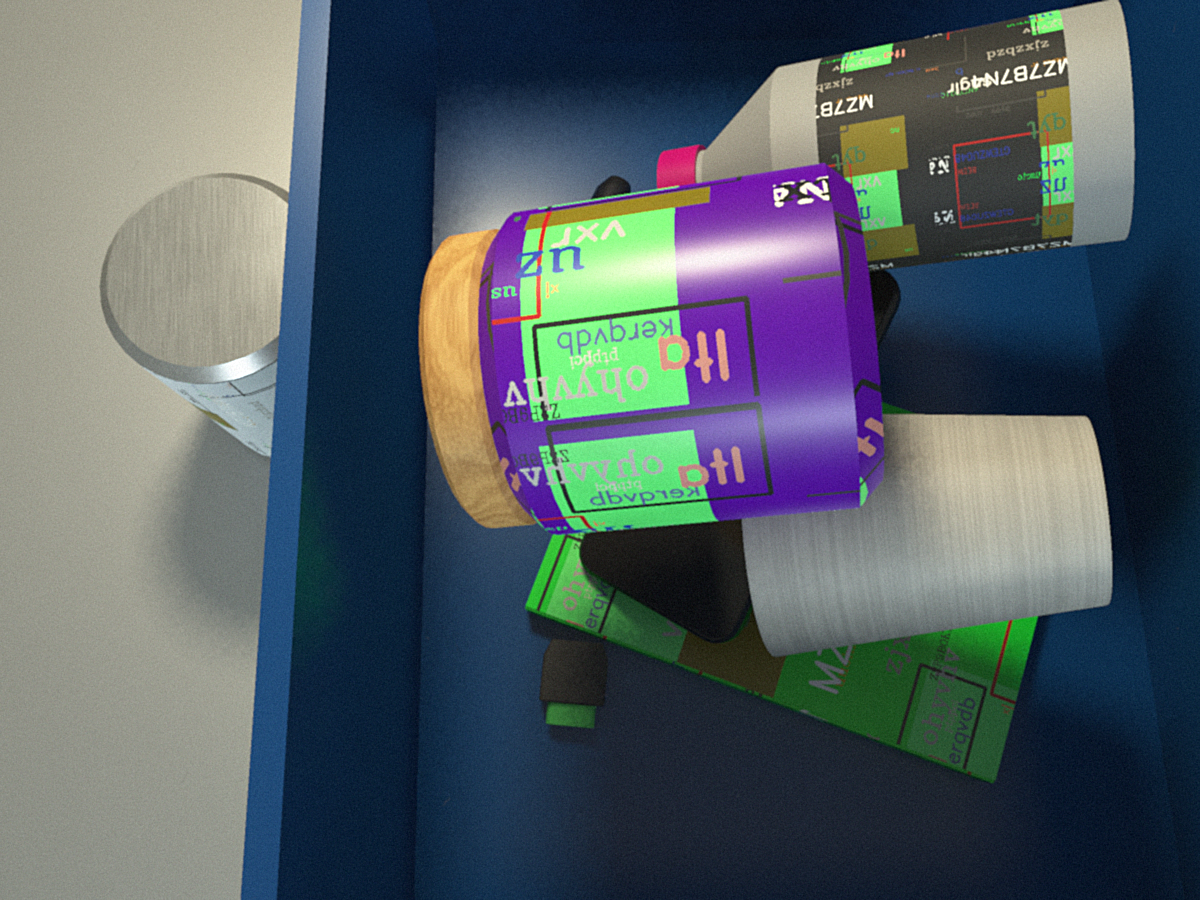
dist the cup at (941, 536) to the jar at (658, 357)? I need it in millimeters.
104
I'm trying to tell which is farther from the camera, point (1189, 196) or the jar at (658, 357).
point (1189, 196)
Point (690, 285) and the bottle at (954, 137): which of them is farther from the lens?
bottle at (954, 137)
